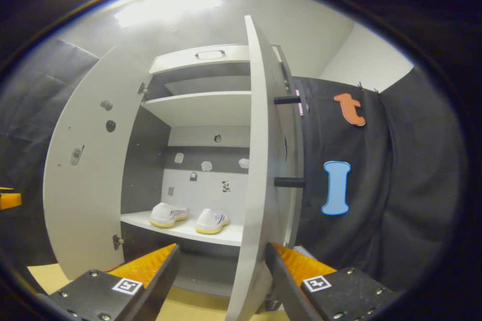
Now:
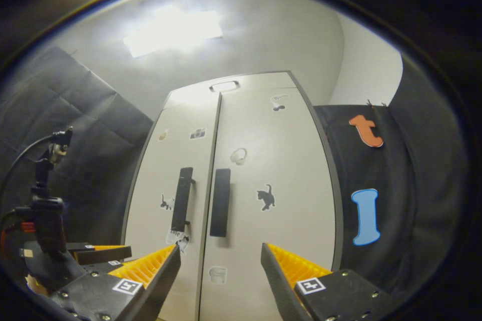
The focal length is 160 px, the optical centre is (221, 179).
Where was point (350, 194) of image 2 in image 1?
[323, 163]
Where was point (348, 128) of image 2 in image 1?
[331, 103]
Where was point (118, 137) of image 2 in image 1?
hidden
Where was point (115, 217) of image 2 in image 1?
hidden
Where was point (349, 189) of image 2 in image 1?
[323, 159]
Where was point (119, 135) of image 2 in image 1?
hidden
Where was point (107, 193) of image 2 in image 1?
hidden
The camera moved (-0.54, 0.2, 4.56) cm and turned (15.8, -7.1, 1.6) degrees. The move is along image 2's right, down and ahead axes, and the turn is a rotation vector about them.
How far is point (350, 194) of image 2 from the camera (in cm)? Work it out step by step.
In image 1: (323, 163)
Lens distortion: too large to triangulate
Depth by eye ≈ 56.5 cm
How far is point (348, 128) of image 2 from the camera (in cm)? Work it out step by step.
In image 1: (331, 103)
Lens distortion: too large to triangulate
Depth by eye ≈ 68.5 cm
